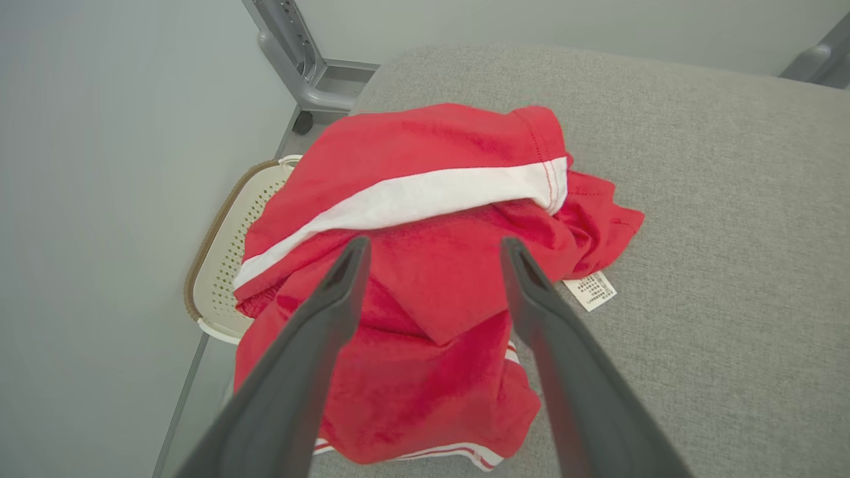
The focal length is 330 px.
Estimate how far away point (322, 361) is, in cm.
6.9
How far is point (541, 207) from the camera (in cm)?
19.2
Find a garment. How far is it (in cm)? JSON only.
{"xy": [441, 178], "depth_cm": 19.1}
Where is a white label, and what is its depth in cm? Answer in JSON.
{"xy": [592, 289], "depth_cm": 22.9}
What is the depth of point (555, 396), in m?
0.067
